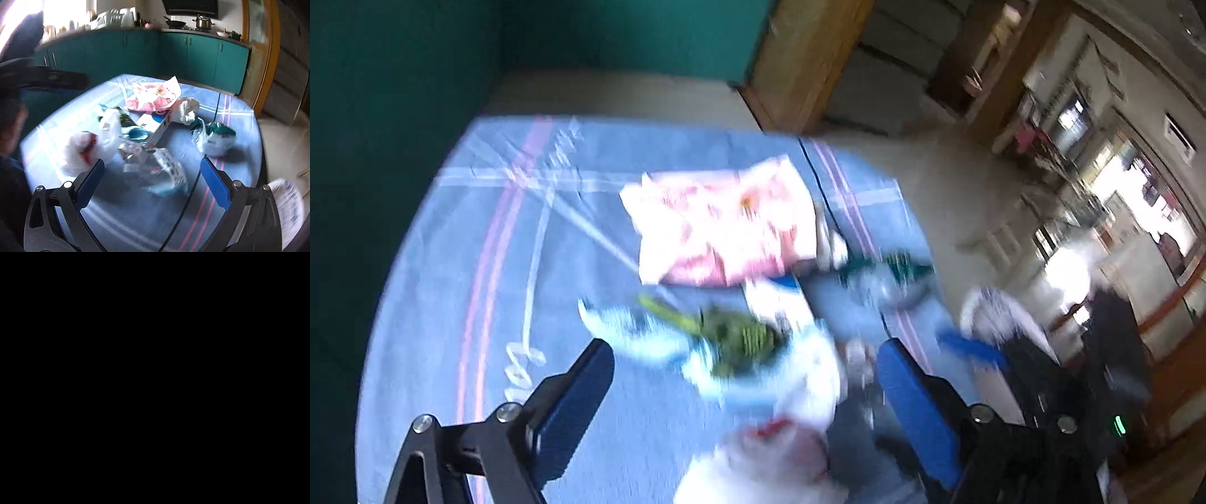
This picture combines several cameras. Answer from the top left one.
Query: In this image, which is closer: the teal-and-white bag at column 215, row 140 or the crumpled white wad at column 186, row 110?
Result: The teal-and-white bag is the nearer one.
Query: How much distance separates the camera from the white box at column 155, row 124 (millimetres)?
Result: I'd estimate 208 mm.
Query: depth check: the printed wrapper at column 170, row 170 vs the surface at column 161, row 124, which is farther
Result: The surface at column 161, row 124 sits farther back.
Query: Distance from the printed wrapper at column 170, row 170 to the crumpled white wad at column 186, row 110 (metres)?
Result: About 0.127 m, straight-line.
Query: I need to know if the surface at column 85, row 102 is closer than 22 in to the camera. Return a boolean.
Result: true
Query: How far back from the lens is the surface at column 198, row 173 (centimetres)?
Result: Close to 16.0 cm.
